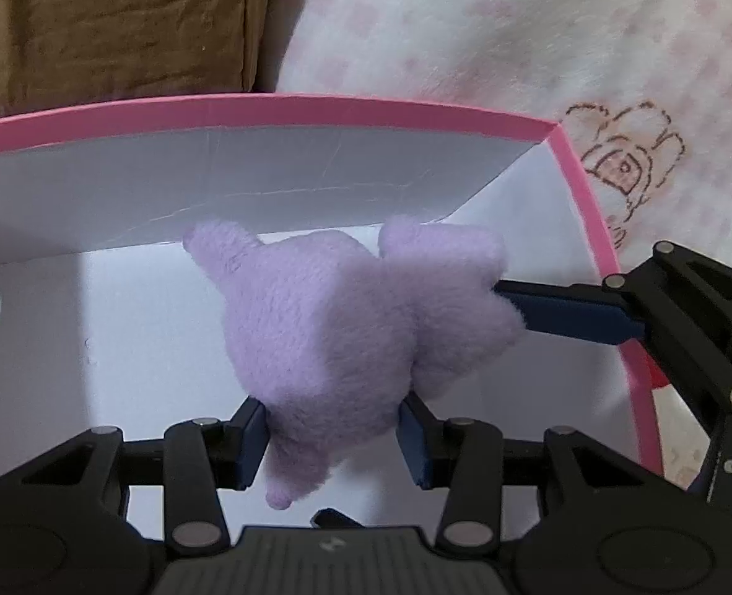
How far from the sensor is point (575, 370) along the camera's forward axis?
7.55 inches

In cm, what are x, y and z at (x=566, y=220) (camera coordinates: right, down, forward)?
(8.9, -3.4, 18.9)

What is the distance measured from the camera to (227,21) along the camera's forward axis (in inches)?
5.93

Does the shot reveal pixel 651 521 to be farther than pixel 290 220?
No

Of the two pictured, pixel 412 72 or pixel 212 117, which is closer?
pixel 212 117

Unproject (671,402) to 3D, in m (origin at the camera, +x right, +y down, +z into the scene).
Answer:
(0.248, 0.083, 0.309)

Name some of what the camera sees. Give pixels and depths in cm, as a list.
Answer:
- open pink box (213, 112): 13.7 cm
- purple plush toy (355, 344): 12.6 cm

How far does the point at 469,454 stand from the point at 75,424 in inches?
6.84

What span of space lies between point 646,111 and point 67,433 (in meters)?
0.33

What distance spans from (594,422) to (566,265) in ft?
0.23

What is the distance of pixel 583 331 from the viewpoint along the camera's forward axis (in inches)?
5.78

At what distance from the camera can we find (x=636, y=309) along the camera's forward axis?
132mm

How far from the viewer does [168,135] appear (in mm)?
141

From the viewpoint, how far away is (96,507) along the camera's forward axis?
6.0 centimetres

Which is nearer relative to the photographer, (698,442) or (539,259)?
(539,259)

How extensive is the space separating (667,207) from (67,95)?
0.32 metres

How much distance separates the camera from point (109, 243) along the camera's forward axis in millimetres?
196

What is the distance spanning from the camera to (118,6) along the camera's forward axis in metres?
0.12
